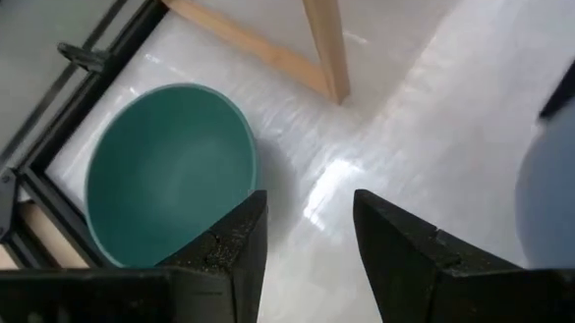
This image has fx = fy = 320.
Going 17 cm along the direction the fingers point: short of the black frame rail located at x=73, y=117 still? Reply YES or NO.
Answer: YES
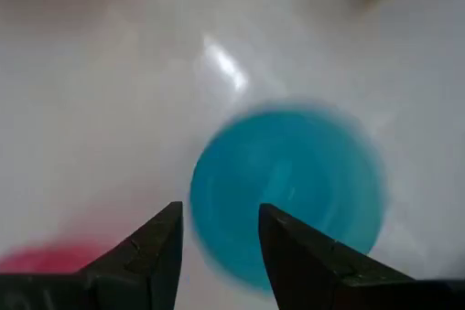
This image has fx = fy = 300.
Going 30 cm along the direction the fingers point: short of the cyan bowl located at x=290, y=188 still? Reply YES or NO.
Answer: NO
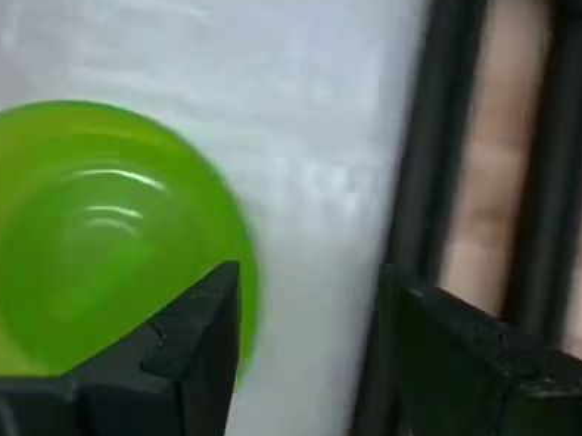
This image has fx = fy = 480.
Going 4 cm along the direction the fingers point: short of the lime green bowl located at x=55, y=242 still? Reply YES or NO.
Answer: YES
